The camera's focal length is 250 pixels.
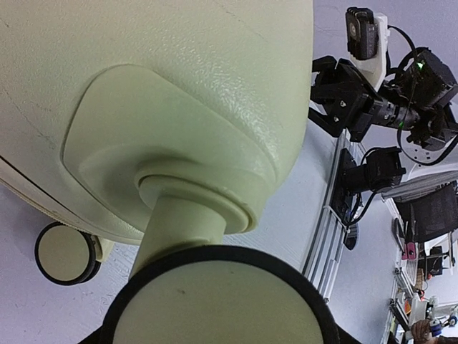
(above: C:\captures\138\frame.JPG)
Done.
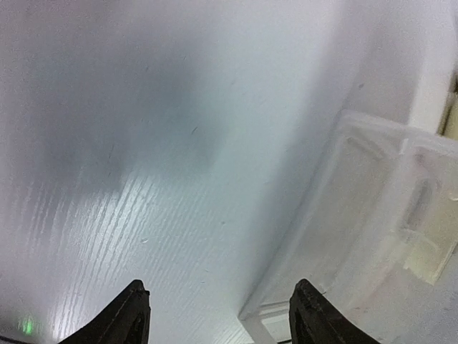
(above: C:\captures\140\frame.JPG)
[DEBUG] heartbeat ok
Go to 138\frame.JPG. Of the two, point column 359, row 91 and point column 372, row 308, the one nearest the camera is point column 359, row 91.
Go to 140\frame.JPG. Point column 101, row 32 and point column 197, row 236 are 13.5 centimeters apart.
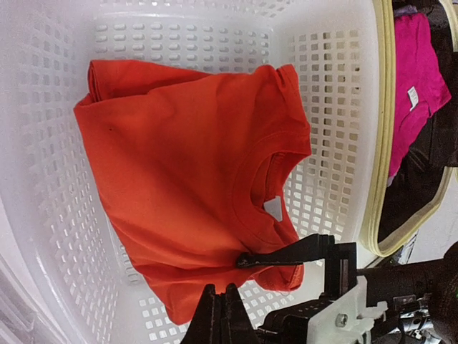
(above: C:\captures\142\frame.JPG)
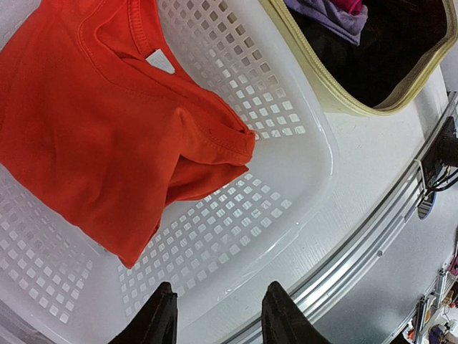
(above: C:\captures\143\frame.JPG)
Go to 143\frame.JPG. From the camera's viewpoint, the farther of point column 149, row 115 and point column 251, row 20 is point column 149, row 115.
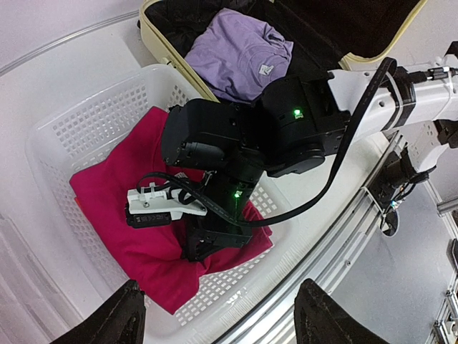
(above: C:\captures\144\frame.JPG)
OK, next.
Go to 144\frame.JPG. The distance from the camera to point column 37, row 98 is 39.1 centimeters.
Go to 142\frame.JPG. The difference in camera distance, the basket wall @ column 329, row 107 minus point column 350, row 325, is 11.2 centimeters.
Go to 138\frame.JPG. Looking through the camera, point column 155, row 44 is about 6.8 centimeters away.
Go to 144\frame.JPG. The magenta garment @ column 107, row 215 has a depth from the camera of 30.4 centimeters.
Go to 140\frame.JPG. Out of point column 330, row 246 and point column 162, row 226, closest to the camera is point column 162, row 226.
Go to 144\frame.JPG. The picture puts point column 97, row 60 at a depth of 45.9 centimeters.
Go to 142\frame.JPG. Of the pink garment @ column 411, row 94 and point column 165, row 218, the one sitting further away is the pink garment @ column 411, row 94.
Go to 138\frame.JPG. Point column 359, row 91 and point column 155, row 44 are 22.7 centimeters apart.
